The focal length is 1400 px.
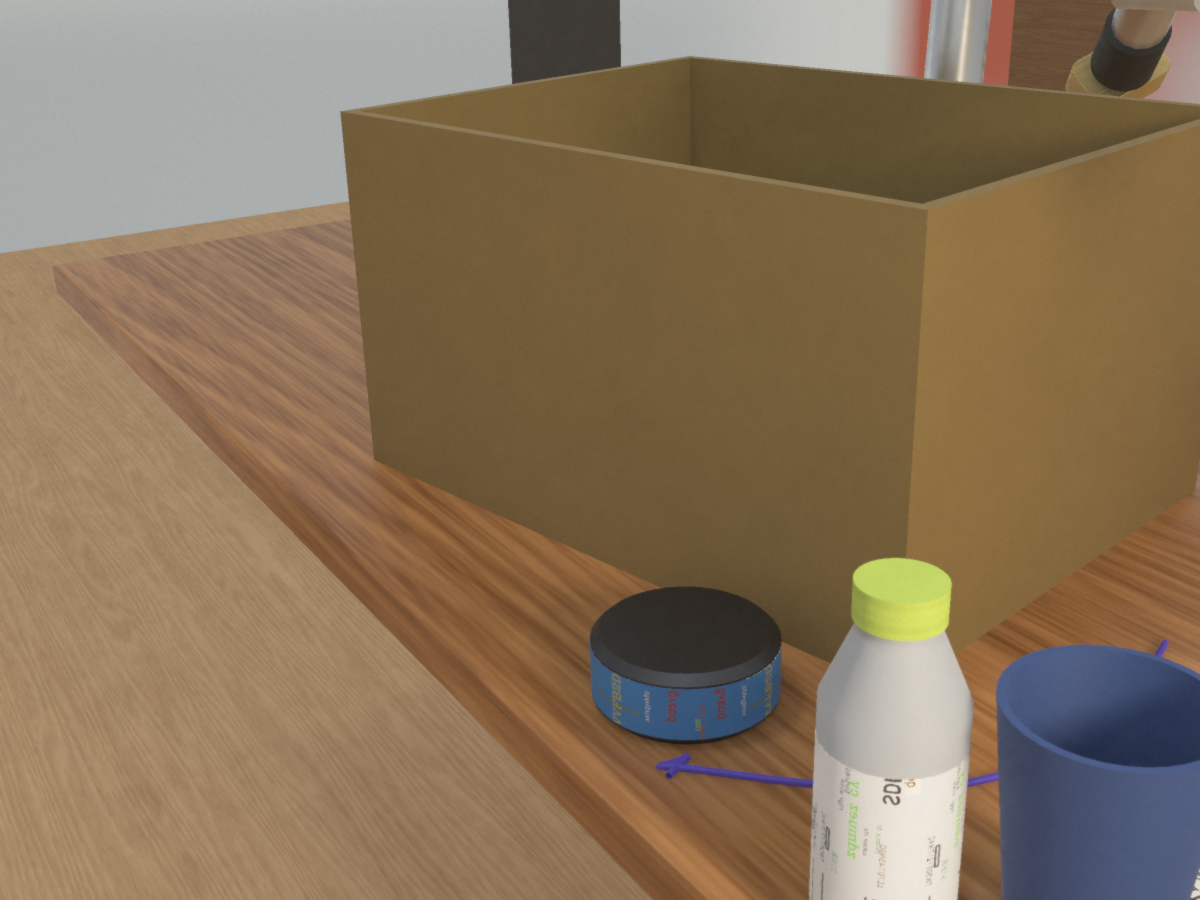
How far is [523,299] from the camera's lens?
0.741 metres

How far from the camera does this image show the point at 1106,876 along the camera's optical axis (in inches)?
16.44

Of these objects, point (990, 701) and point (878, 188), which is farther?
point (878, 188)

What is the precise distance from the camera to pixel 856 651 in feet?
1.435

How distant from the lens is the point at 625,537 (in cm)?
73.7

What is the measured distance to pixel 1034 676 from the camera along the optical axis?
458 millimetres

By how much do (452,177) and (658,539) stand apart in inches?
8.85

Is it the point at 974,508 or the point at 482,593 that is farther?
the point at 482,593

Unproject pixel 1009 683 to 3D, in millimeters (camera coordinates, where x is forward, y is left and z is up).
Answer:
(445, -130, -74)

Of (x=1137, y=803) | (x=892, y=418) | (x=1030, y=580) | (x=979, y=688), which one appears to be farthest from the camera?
(x=1030, y=580)

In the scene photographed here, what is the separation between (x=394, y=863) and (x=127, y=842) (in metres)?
0.356

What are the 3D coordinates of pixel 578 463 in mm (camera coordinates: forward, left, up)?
(748, 11, -7)

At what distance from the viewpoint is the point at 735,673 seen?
58.8 centimetres

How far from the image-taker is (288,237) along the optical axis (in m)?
1.457

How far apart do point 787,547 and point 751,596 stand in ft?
0.131

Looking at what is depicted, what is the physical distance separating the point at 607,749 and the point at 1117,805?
24.3 cm

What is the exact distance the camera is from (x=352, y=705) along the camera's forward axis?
208.7 centimetres
